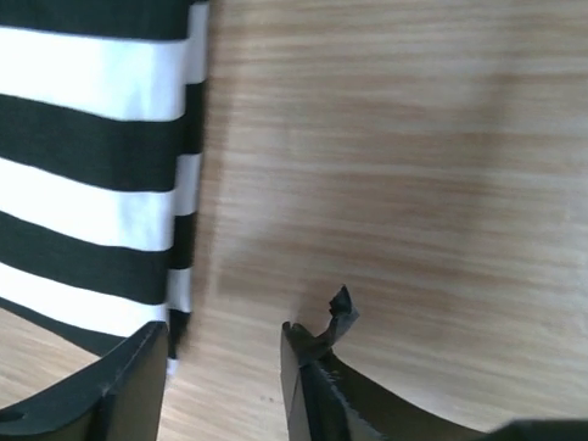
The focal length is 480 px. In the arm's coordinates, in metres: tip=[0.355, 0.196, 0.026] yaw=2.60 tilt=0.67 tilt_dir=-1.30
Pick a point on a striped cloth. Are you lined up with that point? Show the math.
Striped cloth: at (29, 113)
Where the gripper would land if it went straight down: (242, 316)
Error right in the picture ≈ -0.065 m
Error up in the picture ≈ 0.063 m
Picture right, in the arm's axes = (cos(yaw), sin(yaw)) = (cos(2.60), sin(2.60)) = (-0.857, 0.516)
Picture up, in the arm's axes = (-sin(yaw), cos(yaw)) = (-0.516, -0.857)
Move = error right × picture right + error up × picture up = -0.065 × (-0.857, 0.516) + 0.063 × (-0.516, -0.857) = (0.023, -0.088) m
Target = tip + move = (0.355, 0.196) + (0.023, -0.088) = (0.378, 0.108) m
Length of the move = √(0.023² + (-0.088)²) = 0.091 m
Lined up (within 0.02 m)? 0.091 ≥ 0.02, so no
